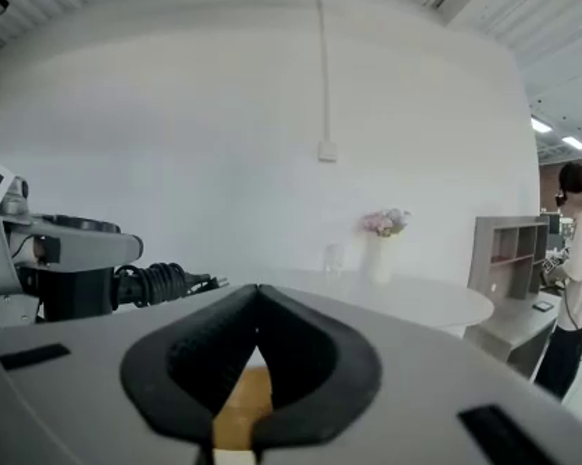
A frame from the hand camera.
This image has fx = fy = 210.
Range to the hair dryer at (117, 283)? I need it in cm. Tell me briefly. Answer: The camera sees the hair dryer at (117, 283) at a depth of 19.2 cm.
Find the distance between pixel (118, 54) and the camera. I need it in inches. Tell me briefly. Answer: Pixel (118, 54) appears at a camera distance of 29.7 in.
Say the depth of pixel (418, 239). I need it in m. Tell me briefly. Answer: The camera sees pixel (418, 239) at a depth of 1.121 m.
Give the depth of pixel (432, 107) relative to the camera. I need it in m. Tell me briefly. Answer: Pixel (432, 107) sits 1.041 m from the camera.
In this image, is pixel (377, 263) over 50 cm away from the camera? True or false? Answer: True
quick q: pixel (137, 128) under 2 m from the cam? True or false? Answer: True
